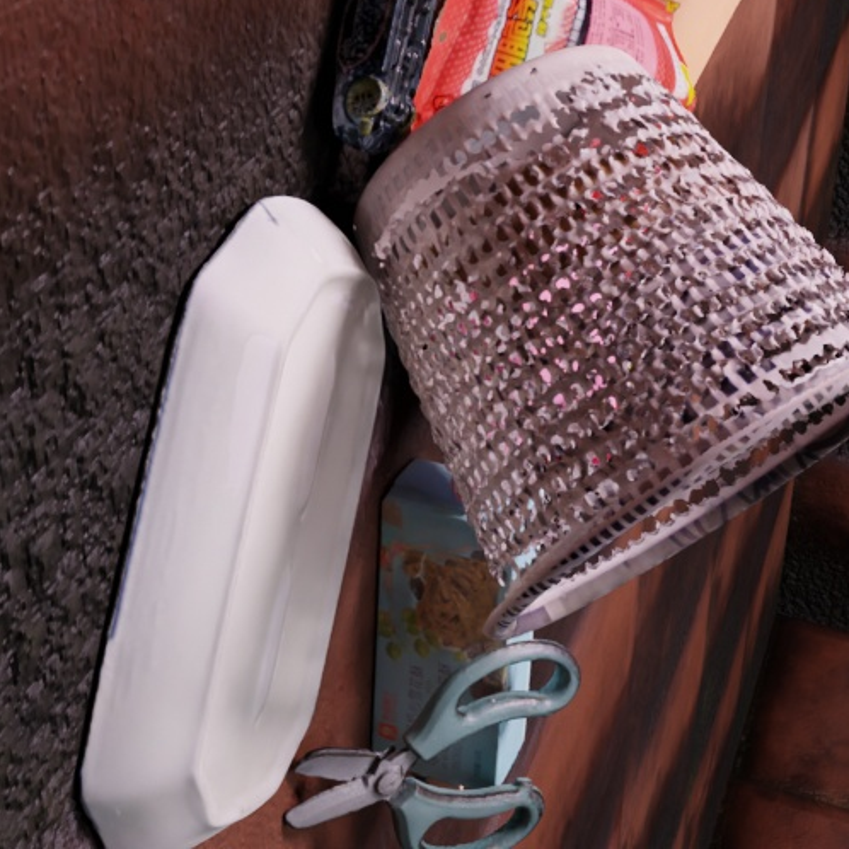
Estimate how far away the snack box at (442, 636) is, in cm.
83.8
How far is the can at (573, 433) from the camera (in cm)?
104.8
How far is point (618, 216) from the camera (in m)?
1.056
